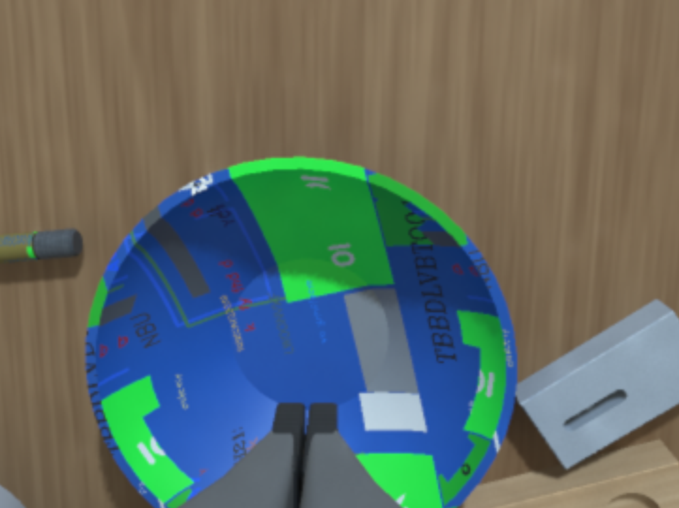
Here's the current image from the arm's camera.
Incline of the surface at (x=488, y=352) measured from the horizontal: 52 degrees
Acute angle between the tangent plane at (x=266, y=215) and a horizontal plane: 41 degrees
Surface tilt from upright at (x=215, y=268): 52 degrees
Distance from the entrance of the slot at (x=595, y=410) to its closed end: 0.007 metres
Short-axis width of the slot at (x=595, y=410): 0.005 metres
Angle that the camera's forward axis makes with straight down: 14 degrees
